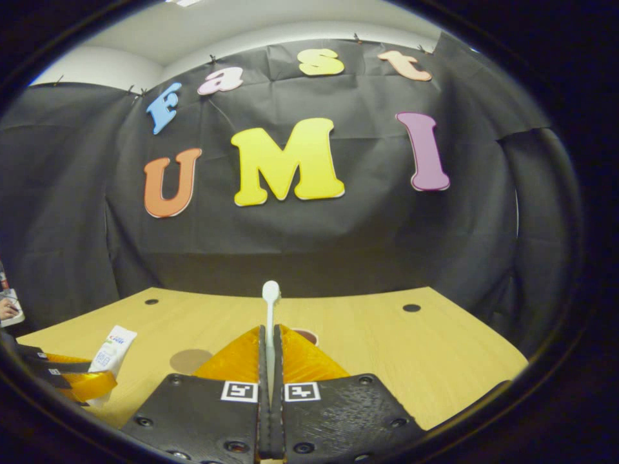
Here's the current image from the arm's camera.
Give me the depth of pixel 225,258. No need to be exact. 0.64 metres
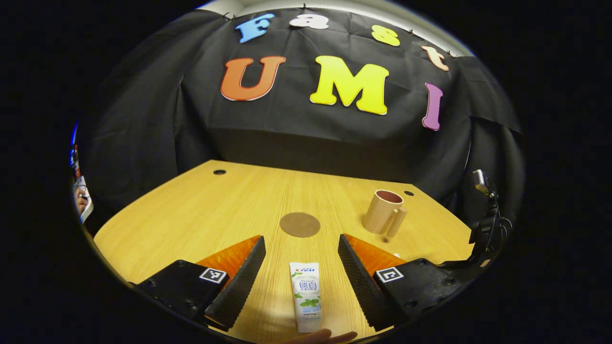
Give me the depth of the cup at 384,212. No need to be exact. 0.29 metres
